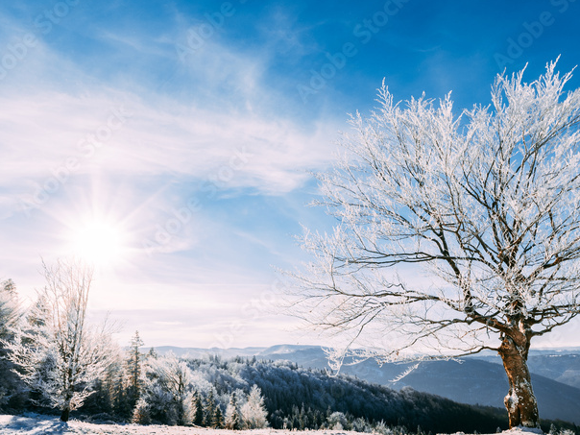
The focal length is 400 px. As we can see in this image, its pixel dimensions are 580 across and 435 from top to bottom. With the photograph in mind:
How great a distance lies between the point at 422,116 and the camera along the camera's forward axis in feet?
28.5

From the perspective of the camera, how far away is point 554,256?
24.8 feet

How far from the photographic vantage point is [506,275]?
22.7ft

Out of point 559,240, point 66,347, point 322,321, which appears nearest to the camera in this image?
point 559,240

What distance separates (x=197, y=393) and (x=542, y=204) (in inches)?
1179

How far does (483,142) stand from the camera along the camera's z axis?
840 centimetres

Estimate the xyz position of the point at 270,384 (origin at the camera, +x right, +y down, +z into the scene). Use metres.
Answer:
(-3.43, 28.94, 71.33)

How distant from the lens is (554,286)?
7383 millimetres

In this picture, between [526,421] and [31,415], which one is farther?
[31,415]

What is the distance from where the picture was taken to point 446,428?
77275 mm

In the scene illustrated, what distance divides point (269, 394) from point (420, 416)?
3241 centimetres

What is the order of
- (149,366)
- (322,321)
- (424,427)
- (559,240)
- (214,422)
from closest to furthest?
(559,240)
(322,321)
(214,422)
(149,366)
(424,427)

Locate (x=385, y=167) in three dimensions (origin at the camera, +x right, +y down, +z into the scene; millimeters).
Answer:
(2169, -1158, 9045)

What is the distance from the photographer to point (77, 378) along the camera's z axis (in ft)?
42.8

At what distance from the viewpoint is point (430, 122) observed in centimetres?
854

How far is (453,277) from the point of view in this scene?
799cm

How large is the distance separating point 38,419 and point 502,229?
1307cm

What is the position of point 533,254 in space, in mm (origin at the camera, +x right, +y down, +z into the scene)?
(4506, 669, 7486)

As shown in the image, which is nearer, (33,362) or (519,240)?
(519,240)

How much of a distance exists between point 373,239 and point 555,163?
3837 millimetres

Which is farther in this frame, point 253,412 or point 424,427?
point 424,427

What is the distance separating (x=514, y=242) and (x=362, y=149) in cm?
372

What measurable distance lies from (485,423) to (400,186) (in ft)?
290
